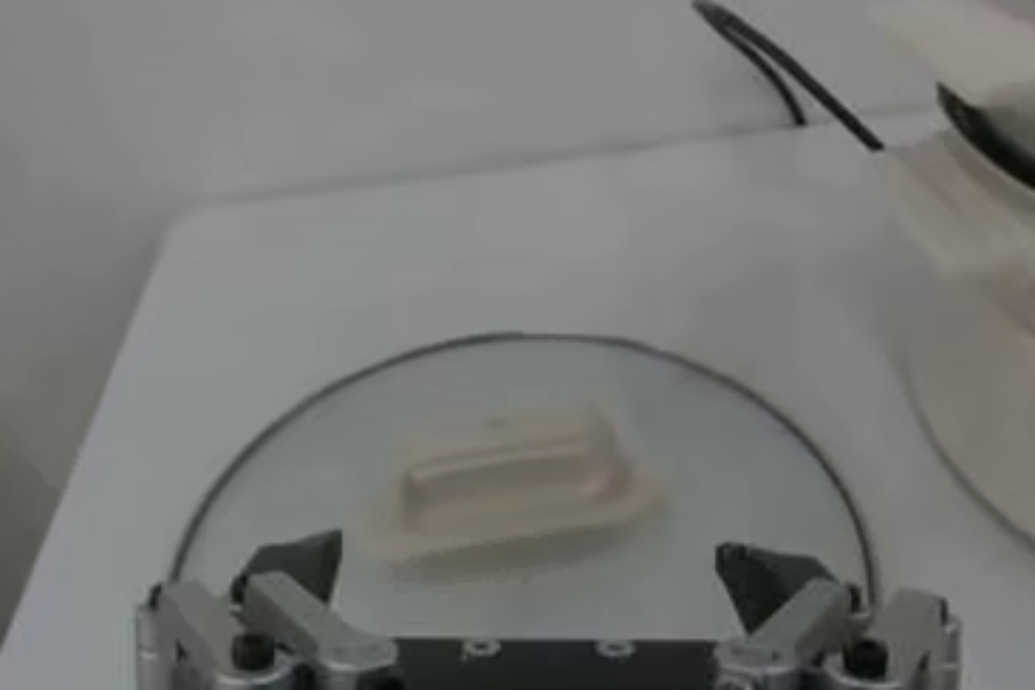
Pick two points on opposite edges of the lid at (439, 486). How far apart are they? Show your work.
Actual span ≈ 27.3 cm
Edges: (216, 486), (841, 486)
Span in pixels = 841 - 216 = 625 px
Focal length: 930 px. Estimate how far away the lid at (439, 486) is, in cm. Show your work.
Distance from the camera = focal length × actual span / span in pixels = 930 × 27.3 / 625 = 40.6 cm
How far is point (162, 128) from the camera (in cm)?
61.7
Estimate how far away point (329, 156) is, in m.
0.639
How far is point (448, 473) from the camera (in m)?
0.348
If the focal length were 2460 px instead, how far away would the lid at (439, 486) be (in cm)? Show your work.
Distance from the camera = focal length × actual span / span in pixels = 2460 × 27.3 / 625 = 107.5 cm
